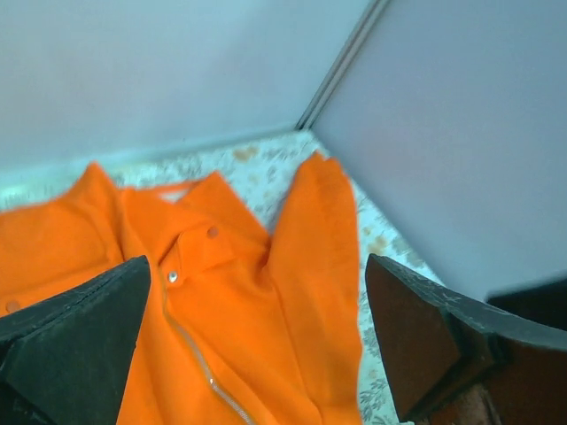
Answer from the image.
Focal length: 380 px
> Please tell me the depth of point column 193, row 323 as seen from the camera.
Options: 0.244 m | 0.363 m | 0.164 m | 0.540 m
0.540 m
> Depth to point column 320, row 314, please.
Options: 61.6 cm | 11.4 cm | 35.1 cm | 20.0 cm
61.6 cm
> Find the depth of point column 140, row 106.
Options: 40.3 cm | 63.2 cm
63.2 cm
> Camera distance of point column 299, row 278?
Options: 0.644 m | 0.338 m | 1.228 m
0.644 m
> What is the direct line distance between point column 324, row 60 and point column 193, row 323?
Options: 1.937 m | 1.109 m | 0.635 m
0.635 m
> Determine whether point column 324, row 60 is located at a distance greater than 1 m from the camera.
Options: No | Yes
No
